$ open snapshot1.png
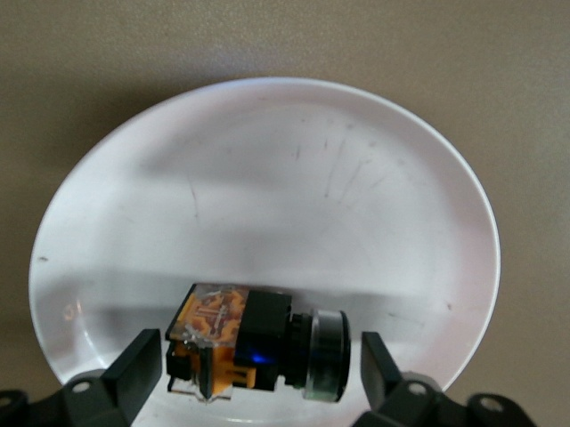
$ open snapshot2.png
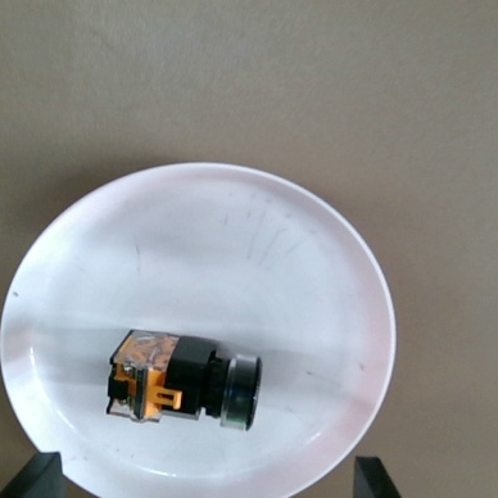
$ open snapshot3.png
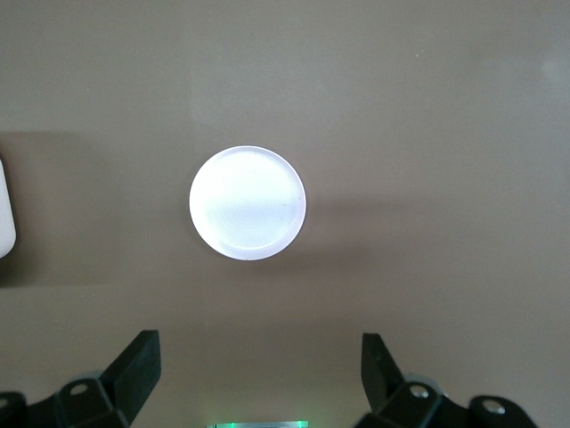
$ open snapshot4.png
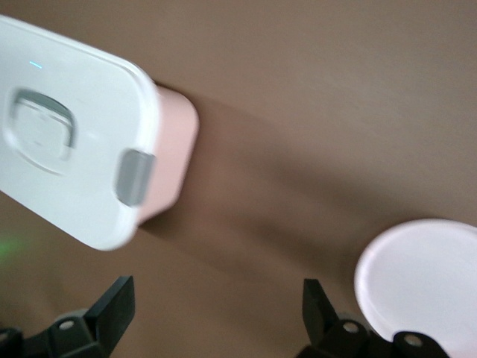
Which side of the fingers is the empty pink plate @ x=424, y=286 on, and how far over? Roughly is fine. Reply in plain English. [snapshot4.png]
The TCP must translate sideways to align with the empty pink plate @ x=424, y=286, by 25cm right.

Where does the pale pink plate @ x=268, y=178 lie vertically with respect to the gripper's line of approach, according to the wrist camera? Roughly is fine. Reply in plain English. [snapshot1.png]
The gripper's vertical error to the pale pink plate @ x=268, y=178, expressed in its own frame, is 8cm up.

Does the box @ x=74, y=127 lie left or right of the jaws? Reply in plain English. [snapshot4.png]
To reach the box @ x=74, y=127, the hand has to go left.

